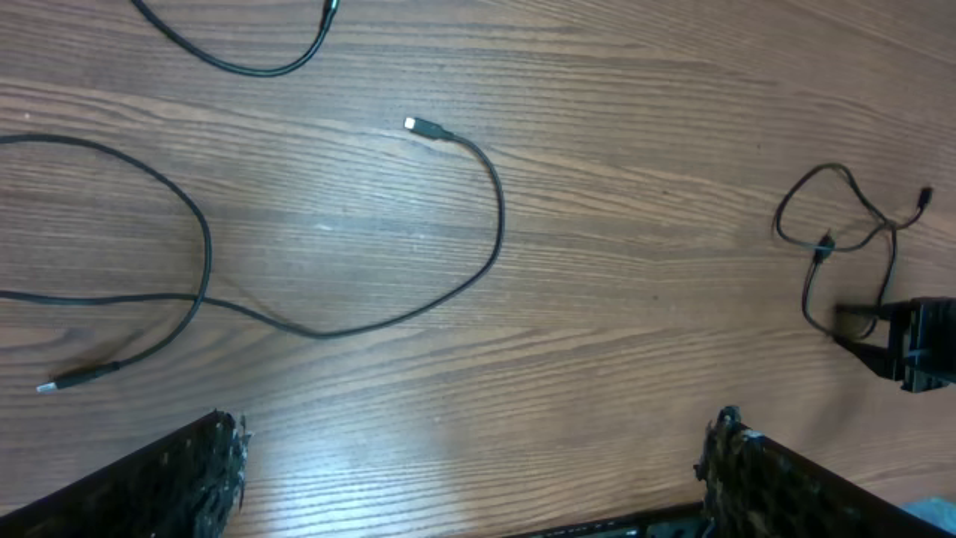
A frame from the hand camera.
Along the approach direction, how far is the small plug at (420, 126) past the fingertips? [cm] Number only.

34.3

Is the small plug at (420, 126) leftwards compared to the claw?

Yes

